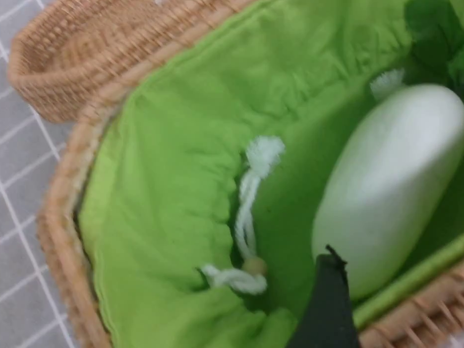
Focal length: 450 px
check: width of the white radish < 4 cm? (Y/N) N
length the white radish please 9.5 cm
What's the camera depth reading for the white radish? 20.5 cm
